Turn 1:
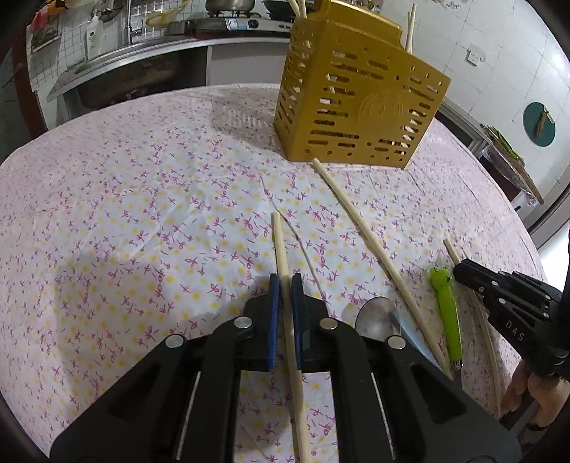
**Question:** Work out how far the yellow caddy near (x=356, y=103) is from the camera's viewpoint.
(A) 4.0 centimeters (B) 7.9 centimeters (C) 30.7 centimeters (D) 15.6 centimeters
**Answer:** (D) 15.6 centimeters

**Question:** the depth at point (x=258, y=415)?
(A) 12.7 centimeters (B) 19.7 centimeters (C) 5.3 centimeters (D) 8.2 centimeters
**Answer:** (D) 8.2 centimeters

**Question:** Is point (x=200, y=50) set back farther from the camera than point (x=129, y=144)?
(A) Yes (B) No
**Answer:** (A) Yes

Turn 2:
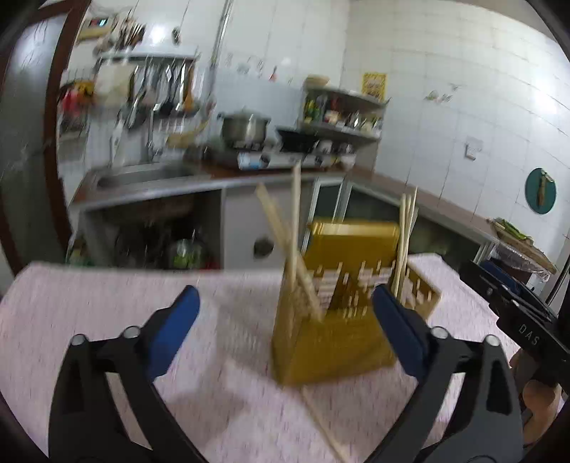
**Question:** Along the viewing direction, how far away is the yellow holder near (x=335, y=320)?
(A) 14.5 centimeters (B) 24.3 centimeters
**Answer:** (A) 14.5 centimeters

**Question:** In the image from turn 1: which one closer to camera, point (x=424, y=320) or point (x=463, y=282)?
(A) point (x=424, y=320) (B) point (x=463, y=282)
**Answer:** (A) point (x=424, y=320)

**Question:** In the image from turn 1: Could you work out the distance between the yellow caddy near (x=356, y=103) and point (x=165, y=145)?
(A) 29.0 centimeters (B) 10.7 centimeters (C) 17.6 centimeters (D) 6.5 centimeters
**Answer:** (C) 17.6 centimeters

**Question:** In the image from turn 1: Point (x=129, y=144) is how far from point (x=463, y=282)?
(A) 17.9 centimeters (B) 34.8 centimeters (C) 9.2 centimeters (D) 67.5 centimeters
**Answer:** (B) 34.8 centimeters

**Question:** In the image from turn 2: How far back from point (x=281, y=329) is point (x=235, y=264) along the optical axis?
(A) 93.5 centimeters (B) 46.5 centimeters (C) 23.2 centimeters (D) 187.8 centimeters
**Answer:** (A) 93.5 centimeters

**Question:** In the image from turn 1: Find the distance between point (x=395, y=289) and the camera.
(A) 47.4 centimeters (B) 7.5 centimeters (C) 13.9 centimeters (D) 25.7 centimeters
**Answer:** (C) 13.9 centimeters

